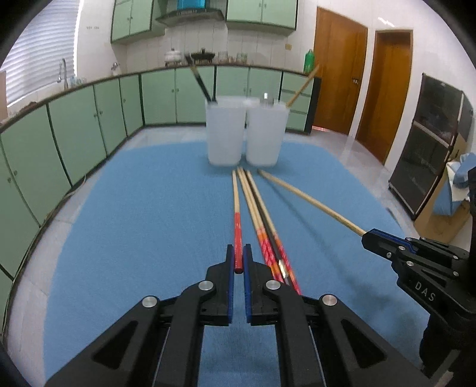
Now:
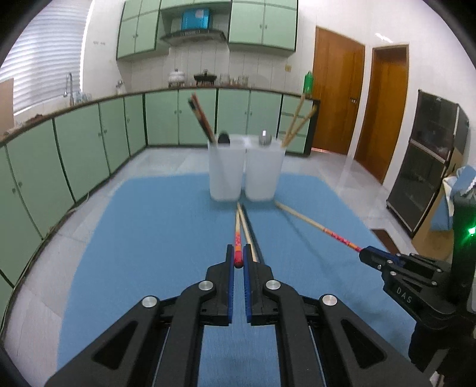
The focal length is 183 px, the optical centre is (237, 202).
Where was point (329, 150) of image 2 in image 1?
[330, 129]
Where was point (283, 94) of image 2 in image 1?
[283, 71]
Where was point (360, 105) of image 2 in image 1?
[362, 86]
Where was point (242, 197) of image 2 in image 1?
[242, 162]
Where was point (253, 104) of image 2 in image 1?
[252, 80]
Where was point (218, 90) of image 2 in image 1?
[217, 67]
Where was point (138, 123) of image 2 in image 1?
[134, 104]
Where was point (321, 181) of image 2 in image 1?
[326, 151]
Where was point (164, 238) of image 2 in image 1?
[157, 205]
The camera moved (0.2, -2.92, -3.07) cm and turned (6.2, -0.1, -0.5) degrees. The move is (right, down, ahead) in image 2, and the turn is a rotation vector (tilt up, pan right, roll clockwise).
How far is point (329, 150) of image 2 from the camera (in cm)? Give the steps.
Match in image 1: (330, 129)
Lens distortion: too large to triangulate
Depth by eye ≈ 260.0 cm
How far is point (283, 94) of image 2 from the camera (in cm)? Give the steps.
Match in image 1: (283, 71)
Lens distortion: too large to triangulate
Depth by eye ≈ 173.4 cm
